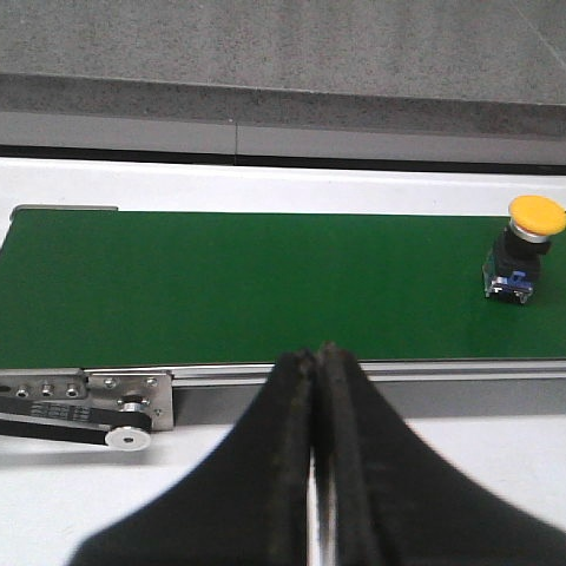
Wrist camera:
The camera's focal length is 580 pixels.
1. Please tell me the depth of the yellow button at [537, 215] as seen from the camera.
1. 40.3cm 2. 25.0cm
1. 40.3cm
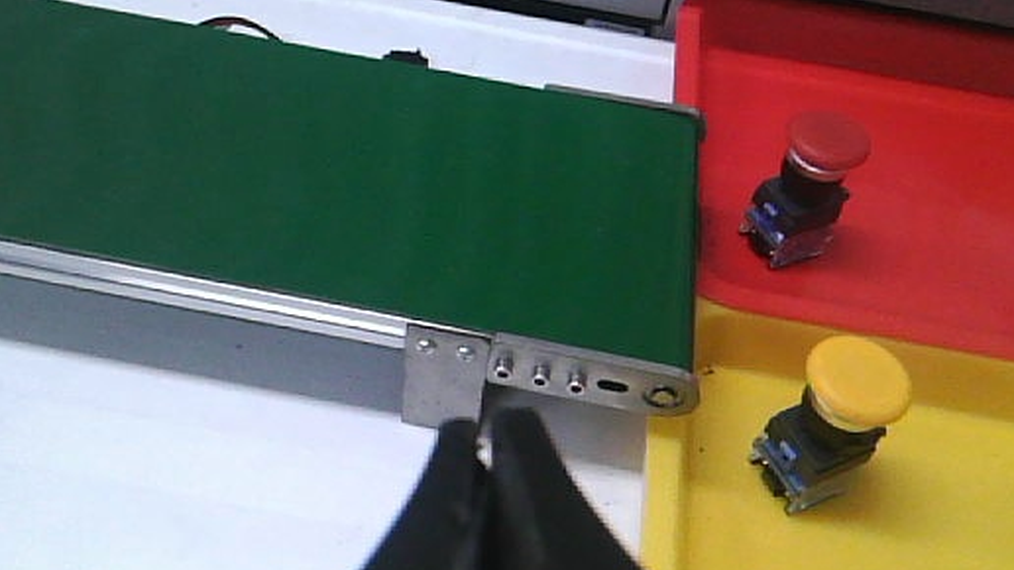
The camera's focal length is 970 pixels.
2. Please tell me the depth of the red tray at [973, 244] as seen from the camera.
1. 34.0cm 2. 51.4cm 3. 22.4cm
2. 51.4cm
